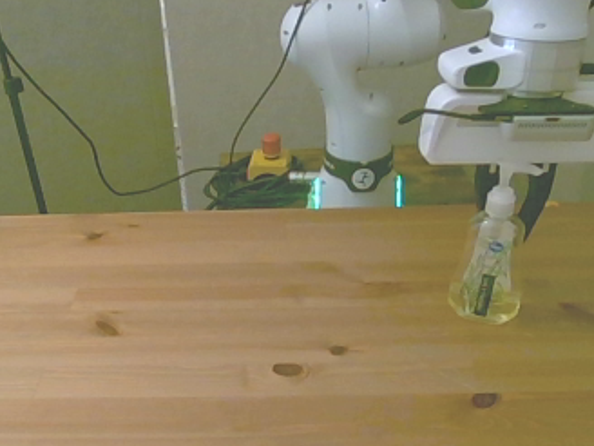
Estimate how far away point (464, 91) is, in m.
0.672
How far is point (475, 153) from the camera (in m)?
0.709
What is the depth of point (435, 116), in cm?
68.8
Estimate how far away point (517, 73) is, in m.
0.651
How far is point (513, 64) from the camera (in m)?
0.649
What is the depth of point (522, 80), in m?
0.654
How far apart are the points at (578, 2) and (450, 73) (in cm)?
12.0
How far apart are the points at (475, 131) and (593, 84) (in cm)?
11.6
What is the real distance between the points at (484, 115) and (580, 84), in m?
0.093
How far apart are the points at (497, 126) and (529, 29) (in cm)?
9.6
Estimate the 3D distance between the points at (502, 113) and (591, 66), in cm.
9.2
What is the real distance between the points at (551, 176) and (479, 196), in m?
0.074
